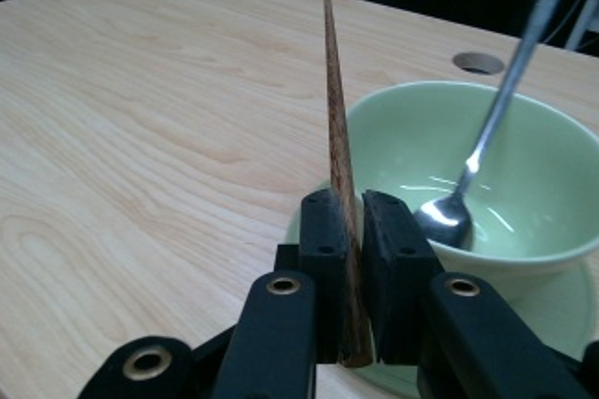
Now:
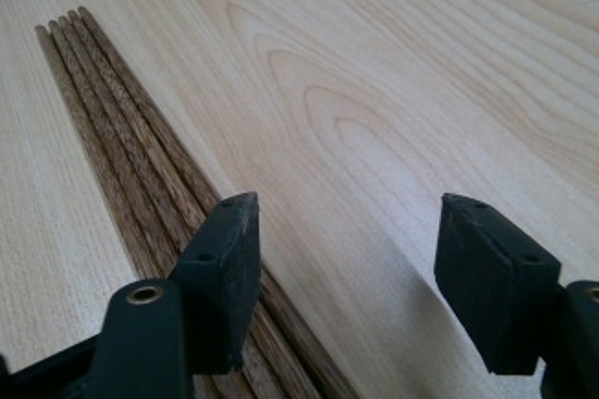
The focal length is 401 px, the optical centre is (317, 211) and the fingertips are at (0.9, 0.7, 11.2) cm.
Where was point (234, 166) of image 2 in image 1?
out of view
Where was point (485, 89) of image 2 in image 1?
[124, 197]
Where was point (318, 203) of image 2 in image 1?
out of view
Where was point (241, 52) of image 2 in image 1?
out of view
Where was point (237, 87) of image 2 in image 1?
out of view
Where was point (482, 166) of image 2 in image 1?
[109, 244]
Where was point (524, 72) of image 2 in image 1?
[150, 183]
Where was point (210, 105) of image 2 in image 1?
out of view
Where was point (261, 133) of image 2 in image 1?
out of view
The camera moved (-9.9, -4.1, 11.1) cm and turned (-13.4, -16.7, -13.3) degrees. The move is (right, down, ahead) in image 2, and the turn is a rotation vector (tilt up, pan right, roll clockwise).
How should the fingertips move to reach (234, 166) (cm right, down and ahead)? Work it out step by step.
Match in image 1: out of view, so can't triangulate
Estimated depth ≈ 14.2 cm
Right of the camera = (x - centre x) * depth / focal length = (234 - 317) * 14.2 / 401 = -2.9 cm
Down from the camera = (y - centre y) * depth / focal length = (166 - 211) * 14.2 / 401 = -1.6 cm
Offset = (right, down, depth) - fingertips = (-2.9, -1.6, 14.2) - (0.9, 0.7, 11.2) = (-3.8, -2.3, 3.0) cm
Would closing now pinch that exact spot? no
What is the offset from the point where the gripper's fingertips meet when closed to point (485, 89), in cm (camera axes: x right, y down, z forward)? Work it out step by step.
Match in image 1: (124, 197)
Lens distortion: small
With the camera's turn undone = (124, 197) rotated by (13.4, 16.7, 13.3) degrees = (266, 77)
Shift in x = 266 - 485 = -219 px
Pixels from centre = 266 - 317 = -51 px
Depth = (focal length * move right - pixels from centre * move ahead) / shift = (401 * (-9.9) - (-51) * 11.1) / (-219) = (-3969.9 - (-566.1)) / (-219) = -3403.8 / (-219) = 15.5 cm
Right of the camera = (x - centre x) * depth / focal length = (485 - 317) * 15.5 / 401 = 6.5 cm
Down from the camera = (y - centre y) * depth / focal length = (89 - 211) * 15.5 / 401 = -4.7 cm
Offset = (right, down, depth) - fingertips = (6.5, -4.7, 15.5) - (0.9, 0.7, 11.2) = (5.6, -5.4, 4.3) cm
Would closing now pinch that exact spot? no
